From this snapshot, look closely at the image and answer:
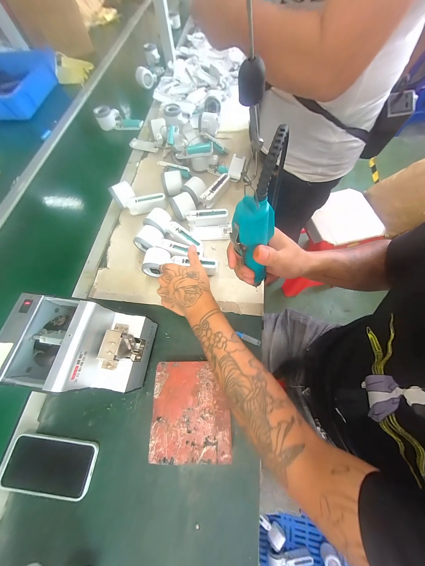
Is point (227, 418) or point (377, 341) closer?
point (377, 341)

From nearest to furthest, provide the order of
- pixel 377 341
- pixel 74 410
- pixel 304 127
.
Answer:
pixel 377 341 < pixel 74 410 < pixel 304 127

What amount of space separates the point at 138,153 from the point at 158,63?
59.3 cm

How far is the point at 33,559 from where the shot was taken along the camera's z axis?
0.277 m

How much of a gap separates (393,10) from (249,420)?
533mm

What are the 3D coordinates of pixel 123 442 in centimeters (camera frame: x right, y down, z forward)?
(-15.8, 28.2, 33.5)

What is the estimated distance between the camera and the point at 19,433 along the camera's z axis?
13.39 inches

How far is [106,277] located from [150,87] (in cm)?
88.6

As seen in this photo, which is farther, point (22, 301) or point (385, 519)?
point (22, 301)

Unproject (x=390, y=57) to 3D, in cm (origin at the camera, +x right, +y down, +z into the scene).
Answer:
(30.7, -39.0, 32.6)

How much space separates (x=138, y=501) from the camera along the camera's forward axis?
0.300 meters

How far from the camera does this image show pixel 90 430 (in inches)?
13.56

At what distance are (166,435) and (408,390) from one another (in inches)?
12.73

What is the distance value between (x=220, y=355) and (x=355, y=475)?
0.577 ft

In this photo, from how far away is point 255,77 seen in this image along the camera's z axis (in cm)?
9.3

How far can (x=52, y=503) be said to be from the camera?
299mm

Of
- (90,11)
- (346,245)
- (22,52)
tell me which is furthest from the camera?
(90,11)

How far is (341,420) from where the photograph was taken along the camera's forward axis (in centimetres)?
31.7

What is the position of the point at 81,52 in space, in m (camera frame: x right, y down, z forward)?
(-0.716, -1.267, 1.038)

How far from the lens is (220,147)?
593mm

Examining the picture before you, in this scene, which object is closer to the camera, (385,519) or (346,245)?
(385,519)

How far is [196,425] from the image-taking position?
0.306m

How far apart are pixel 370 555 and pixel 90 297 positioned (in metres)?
0.537
